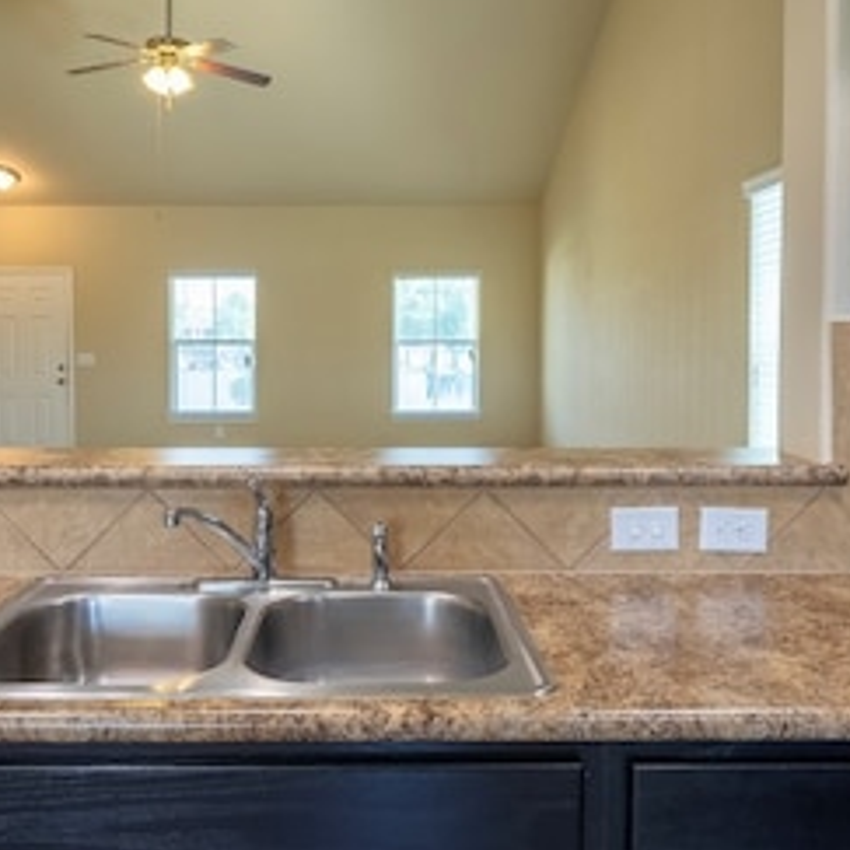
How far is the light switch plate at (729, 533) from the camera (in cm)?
181.2
